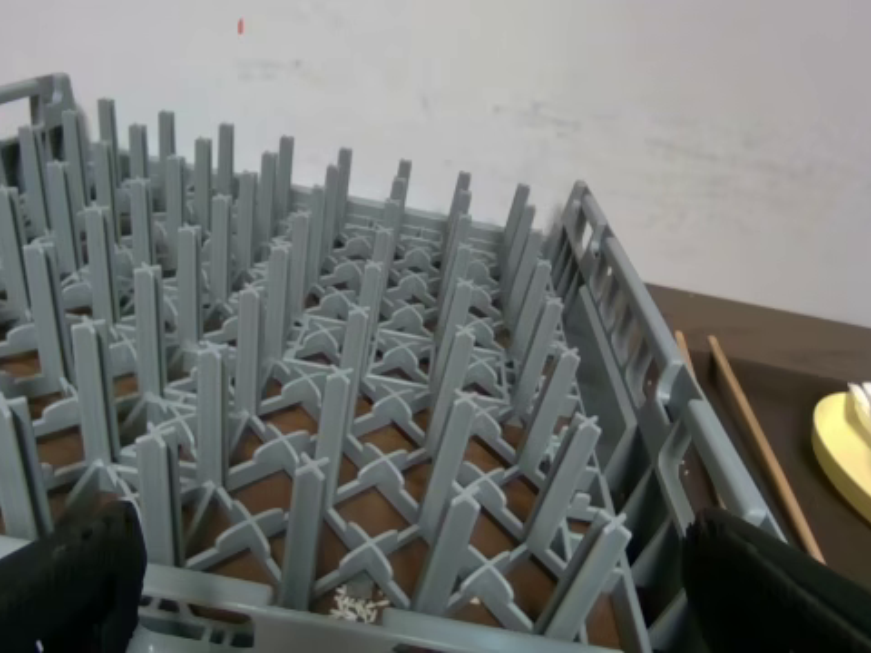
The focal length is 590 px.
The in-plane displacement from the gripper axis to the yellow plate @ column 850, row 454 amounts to 0.304m right and 0.188m down.
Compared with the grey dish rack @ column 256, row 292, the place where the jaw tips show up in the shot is lower.
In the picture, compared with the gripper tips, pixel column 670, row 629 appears lower.
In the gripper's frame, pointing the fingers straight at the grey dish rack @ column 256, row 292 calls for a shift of 0.077m left and 0.039m down.
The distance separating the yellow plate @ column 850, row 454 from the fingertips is 0.441m.
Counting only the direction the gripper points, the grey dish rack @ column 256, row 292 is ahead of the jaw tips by 0.193m.
